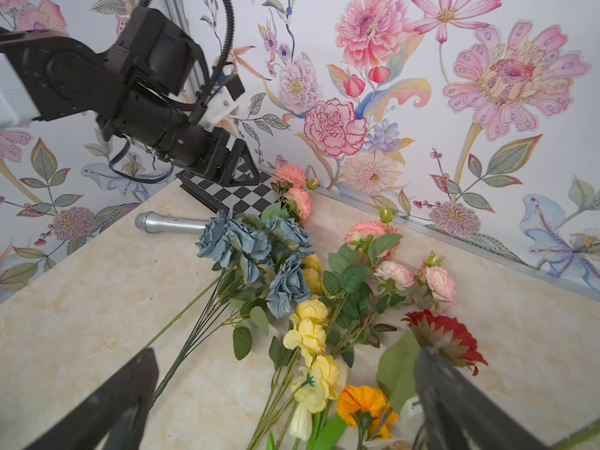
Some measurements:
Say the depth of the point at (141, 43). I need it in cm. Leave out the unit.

24.6

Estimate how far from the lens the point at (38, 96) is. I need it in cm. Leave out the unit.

19.7

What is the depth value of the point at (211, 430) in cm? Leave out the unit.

36.8

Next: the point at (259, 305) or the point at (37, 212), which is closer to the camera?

point at (259, 305)

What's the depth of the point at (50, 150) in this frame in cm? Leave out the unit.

54.0

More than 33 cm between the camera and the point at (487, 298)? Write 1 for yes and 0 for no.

1

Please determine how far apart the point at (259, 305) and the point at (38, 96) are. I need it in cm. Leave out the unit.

35.6

